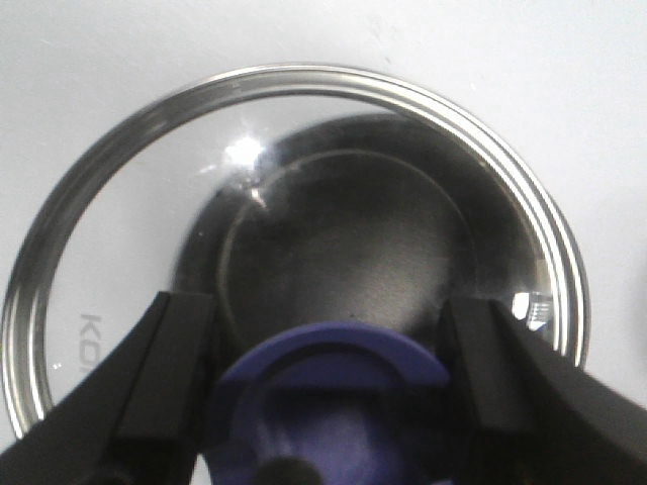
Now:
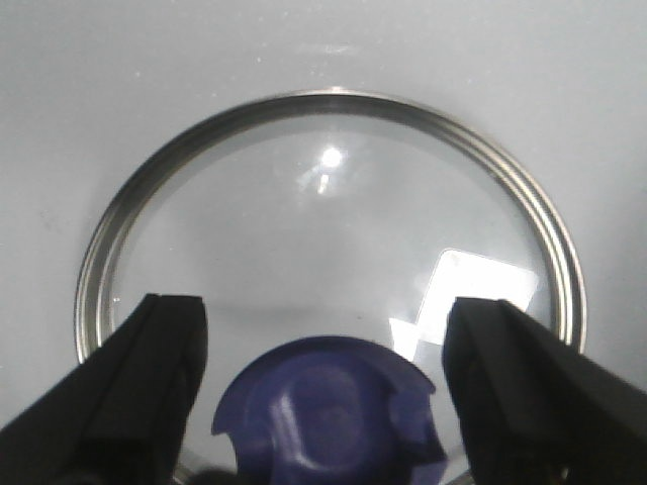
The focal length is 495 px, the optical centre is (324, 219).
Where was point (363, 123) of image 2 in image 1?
out of view
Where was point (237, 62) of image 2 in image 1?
out of view
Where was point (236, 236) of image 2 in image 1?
out of view
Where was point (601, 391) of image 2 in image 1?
on the gripper
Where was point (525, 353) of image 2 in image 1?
on the gripper
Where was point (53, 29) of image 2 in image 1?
out of view
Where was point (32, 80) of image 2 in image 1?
out of view
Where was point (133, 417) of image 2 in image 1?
on the gripper
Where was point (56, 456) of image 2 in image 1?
on the gripper
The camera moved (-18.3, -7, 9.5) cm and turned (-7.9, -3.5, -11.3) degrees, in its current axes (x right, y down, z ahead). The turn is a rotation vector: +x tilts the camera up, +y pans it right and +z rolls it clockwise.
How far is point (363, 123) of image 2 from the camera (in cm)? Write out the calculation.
Same point in image 1: out of view, so can't triangulate
Estimated depth ≈ 15.9 cm
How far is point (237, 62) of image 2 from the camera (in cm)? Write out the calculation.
Same point in image 1: out of view, so can't triangulate
Estimated depth ≈ 15.4 cm
